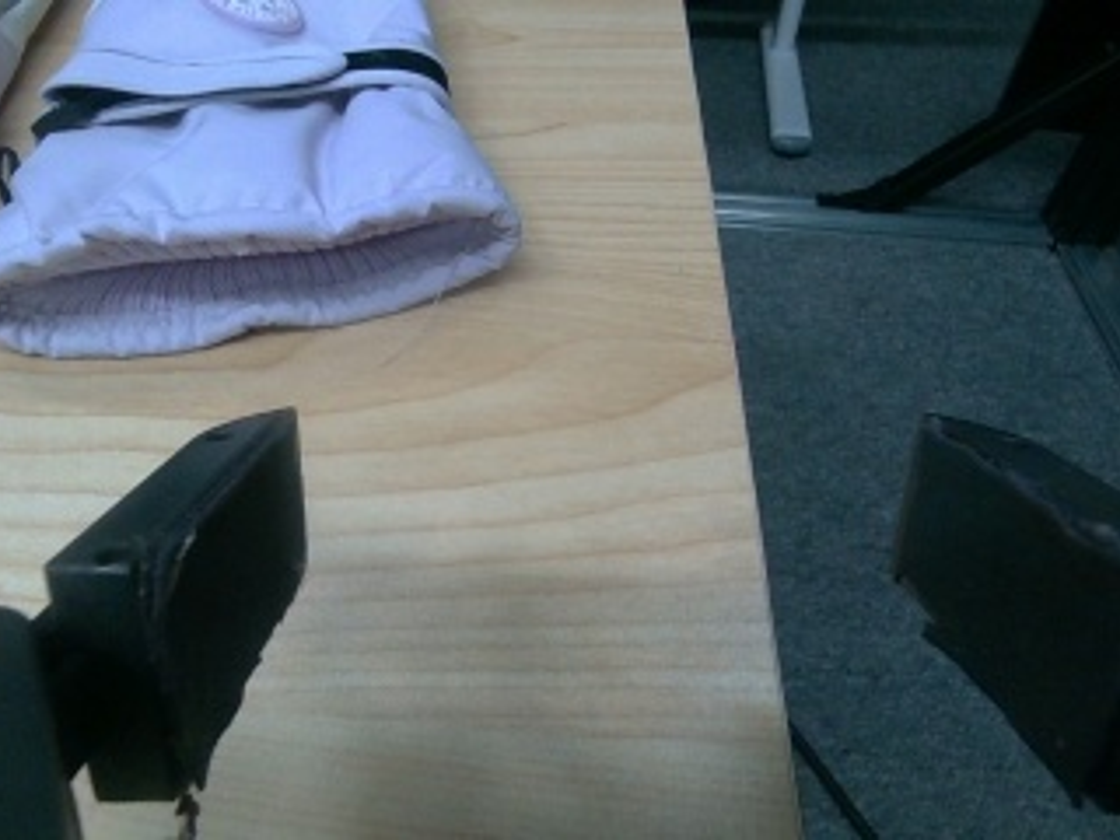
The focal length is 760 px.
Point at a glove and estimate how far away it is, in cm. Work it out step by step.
Position in the image: (253, 187)
Opposite edges: (15, 178), (491, 178)
Size in pixels = 491 - 15 = 476 px
Actual size ≈ 10.2 cm
Depth = focal length · actual size / size in pixels = 760 · 10.2 / 476 = 16.3 cm
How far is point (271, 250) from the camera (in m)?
0.154
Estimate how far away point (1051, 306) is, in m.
1.085
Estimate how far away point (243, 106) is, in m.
0.175
